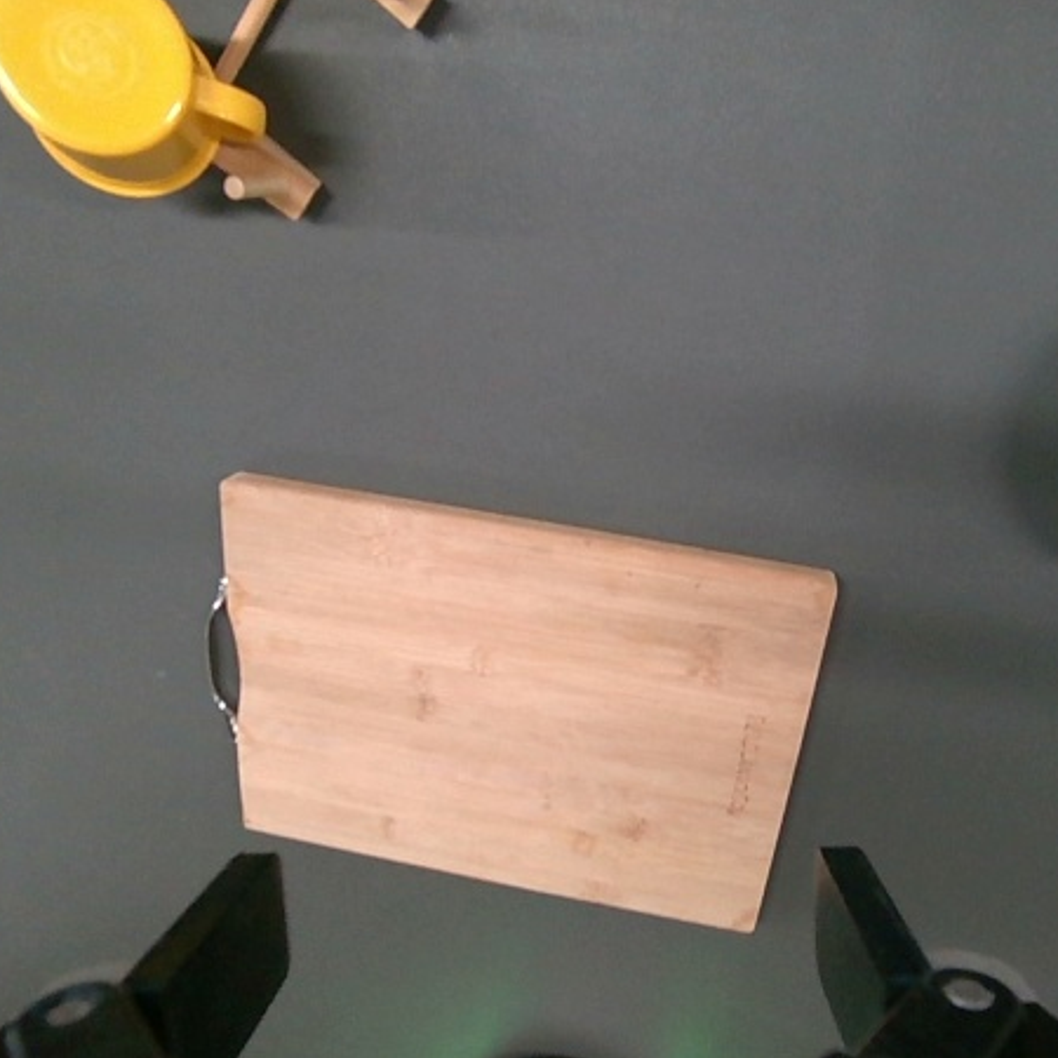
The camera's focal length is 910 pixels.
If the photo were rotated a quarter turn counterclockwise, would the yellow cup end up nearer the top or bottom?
bottom

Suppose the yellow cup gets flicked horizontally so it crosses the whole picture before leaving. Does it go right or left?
right

